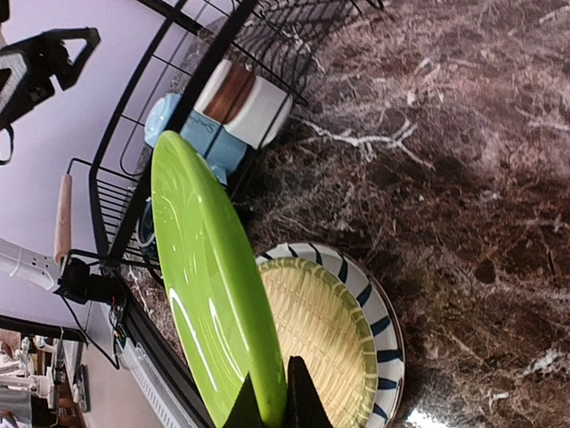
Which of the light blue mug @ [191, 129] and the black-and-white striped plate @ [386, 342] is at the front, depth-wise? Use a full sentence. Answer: Checking the light blue mug @ [191, 129] against the black-and-white striped plate @ [386, 342], the one with less depth is the black-and-white striped plate.
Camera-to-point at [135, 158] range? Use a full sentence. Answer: The distance from the camera to the point at [135, 158] is 79.6 cm.
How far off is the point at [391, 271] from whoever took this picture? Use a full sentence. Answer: The z-distance from the camera to the point at [391, 271] is 22.8 cm.
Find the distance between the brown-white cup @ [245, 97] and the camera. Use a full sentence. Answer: The picture puts the brown-white cup @ [245, 97] at a depth of 28.9 cm.
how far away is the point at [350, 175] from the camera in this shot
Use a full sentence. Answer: Along the camera's viewing axis, the point at [350, 175] is 28.1 cm out.
